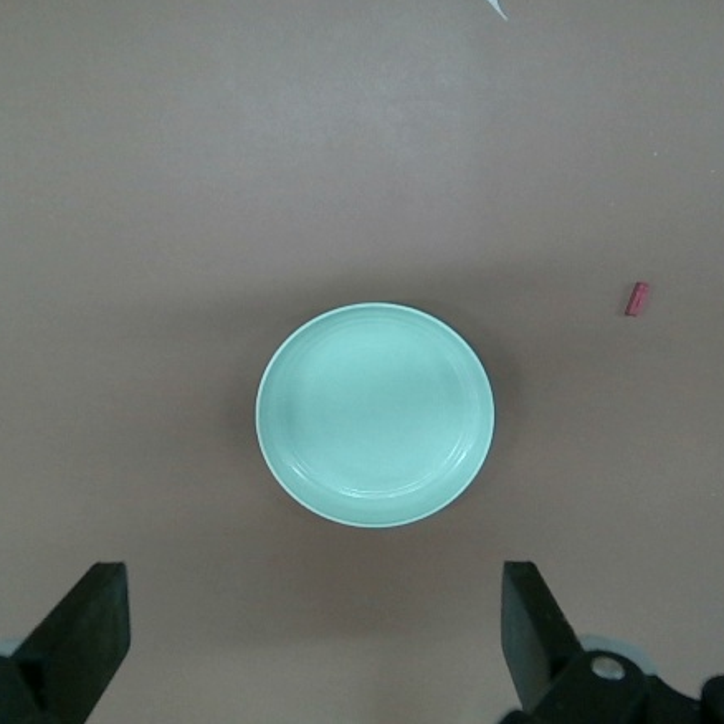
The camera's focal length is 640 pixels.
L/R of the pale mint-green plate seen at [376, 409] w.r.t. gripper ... right
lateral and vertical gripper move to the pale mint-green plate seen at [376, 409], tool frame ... 26 millimeters right; 35 millimeters down
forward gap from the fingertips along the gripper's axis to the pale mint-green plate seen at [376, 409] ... 384 millimeters
